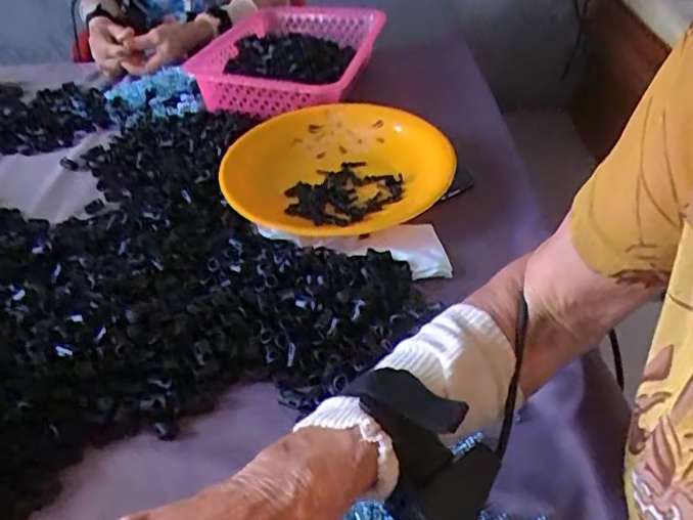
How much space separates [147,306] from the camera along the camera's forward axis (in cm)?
48.0

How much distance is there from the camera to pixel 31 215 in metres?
0.667

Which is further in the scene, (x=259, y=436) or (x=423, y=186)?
(x=423, y=186)

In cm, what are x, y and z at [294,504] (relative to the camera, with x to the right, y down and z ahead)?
(-2.2, 10.3, 25.8)

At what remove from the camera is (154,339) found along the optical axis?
1.512ft

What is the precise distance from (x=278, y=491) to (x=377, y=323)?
237 mm

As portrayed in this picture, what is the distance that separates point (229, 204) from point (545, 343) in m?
0.375

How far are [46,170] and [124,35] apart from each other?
0.351 meters

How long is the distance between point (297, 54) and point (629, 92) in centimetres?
129.8

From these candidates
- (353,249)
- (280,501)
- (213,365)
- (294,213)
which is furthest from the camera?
(294,213)

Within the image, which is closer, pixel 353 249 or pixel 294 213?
pixel 353 249

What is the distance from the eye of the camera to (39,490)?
1.304ft

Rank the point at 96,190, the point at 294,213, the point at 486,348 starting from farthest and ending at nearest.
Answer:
the point at 96,190, the point at 294,213, the point at 486,348

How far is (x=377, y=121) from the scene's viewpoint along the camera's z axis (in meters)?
0.739

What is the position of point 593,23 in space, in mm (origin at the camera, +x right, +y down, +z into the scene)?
(689, -661, 1700)

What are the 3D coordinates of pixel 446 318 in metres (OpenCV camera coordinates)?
(0.060, 0.035, 0.364)

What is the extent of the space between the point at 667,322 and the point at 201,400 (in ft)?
1.031

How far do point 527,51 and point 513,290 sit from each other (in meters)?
1.500

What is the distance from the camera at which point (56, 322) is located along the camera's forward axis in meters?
0.449

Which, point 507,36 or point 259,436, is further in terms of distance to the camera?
point 507,36

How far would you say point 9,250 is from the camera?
1.803ft

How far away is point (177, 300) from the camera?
0.493 metres

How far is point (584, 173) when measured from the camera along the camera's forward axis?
1777mm
